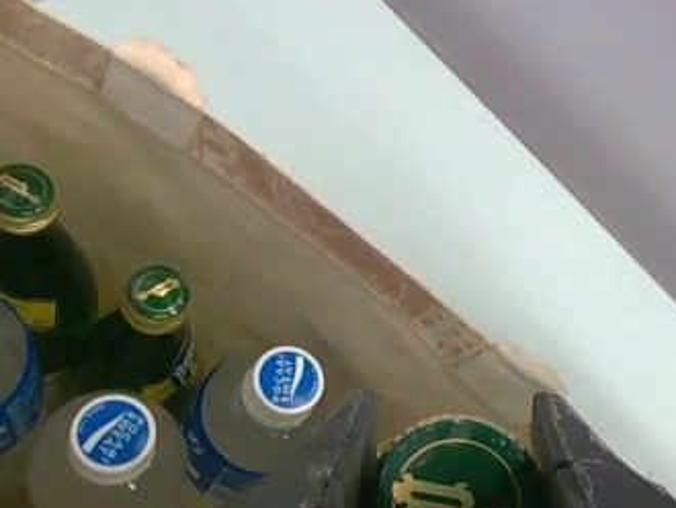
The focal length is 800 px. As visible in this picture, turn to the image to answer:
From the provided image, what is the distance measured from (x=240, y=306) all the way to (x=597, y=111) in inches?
16.69

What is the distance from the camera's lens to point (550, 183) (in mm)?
697

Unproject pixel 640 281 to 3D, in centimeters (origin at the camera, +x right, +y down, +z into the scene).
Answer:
(26.7, 2.4, 67.9)

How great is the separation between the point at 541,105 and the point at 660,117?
11.6 cm

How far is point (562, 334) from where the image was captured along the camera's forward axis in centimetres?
63.0

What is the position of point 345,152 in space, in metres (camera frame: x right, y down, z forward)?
(0.007, -0.079, 0.644)

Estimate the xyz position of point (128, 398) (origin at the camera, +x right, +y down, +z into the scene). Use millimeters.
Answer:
(-78, 55, 312)

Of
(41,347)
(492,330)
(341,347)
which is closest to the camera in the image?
(341,347)

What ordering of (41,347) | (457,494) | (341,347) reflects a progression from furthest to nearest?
(41,347)
(341,347)
(457,494)

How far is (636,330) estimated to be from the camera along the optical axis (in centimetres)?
65.4

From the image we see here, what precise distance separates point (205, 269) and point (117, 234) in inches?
1.82

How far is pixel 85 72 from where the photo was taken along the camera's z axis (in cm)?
34.0

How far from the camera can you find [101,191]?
393 mm

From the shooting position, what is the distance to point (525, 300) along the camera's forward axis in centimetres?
63.3

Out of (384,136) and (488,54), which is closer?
(384,136)

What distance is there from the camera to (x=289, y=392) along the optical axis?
0.330m

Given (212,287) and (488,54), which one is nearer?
(212,287)

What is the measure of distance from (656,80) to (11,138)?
488mm

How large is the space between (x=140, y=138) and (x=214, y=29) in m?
0.320

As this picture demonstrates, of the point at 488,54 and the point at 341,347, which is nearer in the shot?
the point at 341,347

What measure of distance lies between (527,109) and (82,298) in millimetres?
464

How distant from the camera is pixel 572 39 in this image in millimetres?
669

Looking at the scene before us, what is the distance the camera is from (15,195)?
35.8 cm
